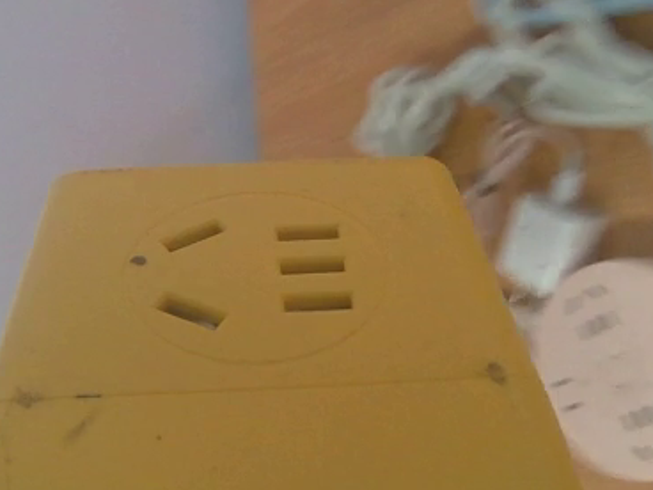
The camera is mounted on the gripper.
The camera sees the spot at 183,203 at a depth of 0.090 m.
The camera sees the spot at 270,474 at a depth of 0.059 m.
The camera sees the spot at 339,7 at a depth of 0.551 m.
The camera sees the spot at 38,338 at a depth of 0.071 m.
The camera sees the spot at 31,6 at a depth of 0.632 m.
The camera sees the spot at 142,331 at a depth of 0.072 m.
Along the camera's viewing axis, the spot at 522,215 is 0.371 m out.
